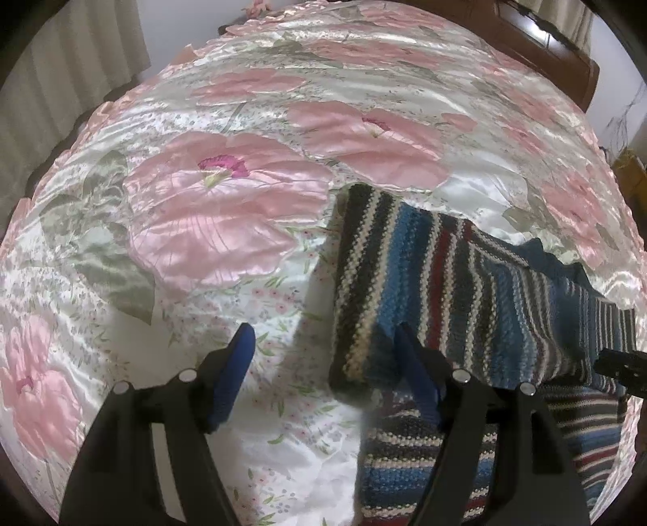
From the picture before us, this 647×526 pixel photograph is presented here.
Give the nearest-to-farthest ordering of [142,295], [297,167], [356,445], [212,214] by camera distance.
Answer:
[356,445] → [142,295] → [212,214] → [297,167]

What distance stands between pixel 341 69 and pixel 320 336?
0.465 meters

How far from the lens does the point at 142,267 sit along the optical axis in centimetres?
16.2

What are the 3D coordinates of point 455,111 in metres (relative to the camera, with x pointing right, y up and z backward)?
(0.249, 0.296, -0.356)

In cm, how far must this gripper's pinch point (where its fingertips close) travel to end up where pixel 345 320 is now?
2.3

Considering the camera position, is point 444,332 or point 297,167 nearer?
point 444,332

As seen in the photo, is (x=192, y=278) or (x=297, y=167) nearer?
(x=192, y=278)

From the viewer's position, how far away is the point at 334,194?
0.219 metres

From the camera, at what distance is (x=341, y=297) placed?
158 mm

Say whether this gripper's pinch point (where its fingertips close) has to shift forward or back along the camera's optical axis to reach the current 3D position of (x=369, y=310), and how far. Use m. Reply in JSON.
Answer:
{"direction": "forward", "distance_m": 0.023}

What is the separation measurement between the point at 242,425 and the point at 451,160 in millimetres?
357

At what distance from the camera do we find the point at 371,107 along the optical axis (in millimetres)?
305

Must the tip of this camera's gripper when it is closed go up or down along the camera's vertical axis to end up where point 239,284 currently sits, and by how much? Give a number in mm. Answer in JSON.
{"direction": "up", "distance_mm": 22}

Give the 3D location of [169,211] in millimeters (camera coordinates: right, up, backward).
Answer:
(-138, 49, -187)

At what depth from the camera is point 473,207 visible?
246mm

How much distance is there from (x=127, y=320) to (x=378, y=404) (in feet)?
0.623

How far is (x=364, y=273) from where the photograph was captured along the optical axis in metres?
0.167

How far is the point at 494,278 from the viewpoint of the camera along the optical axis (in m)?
0.196

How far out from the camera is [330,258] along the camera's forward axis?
19.0cm

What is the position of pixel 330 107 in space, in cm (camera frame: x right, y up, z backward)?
(0.8, 21.6, -28.9)

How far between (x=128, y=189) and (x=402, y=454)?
1.092 feet

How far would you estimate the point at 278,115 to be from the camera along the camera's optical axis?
0.268 metres

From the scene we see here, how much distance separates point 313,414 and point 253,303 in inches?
3.33

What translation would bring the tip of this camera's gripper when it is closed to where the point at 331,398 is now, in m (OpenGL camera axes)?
(0.004, -0.050, -0.013)

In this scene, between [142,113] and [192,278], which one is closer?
[192,278]

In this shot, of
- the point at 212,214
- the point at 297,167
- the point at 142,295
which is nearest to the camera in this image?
the point at 142,295
